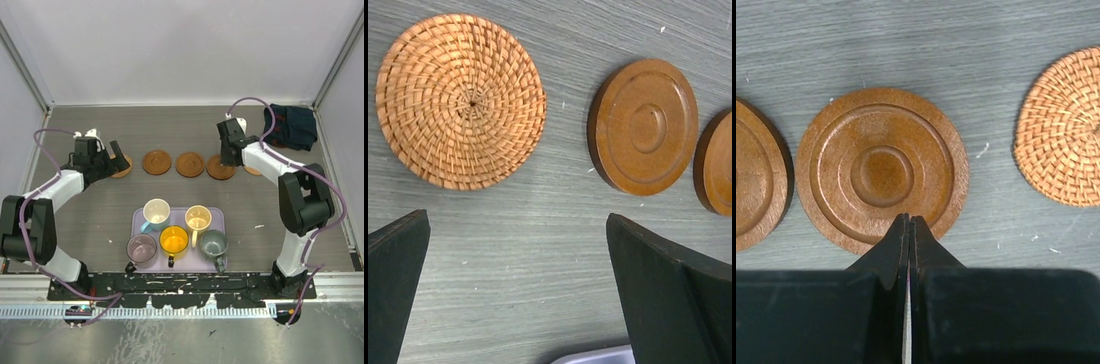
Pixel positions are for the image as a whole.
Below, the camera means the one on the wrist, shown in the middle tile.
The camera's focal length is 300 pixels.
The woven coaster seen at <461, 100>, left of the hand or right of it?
left
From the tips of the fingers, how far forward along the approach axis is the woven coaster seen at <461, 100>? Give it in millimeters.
approximately 75 mm
